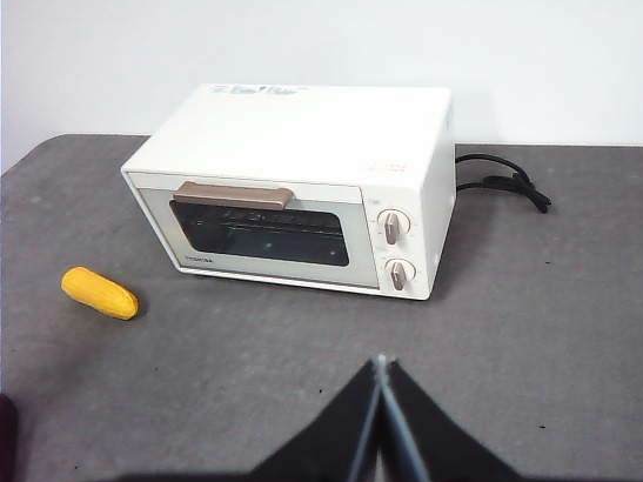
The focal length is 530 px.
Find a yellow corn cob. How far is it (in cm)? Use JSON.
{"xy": [85, 286], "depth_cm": 71.9}
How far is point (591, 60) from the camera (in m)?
0.796
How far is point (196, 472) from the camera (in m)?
0.560
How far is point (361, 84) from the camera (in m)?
0.901
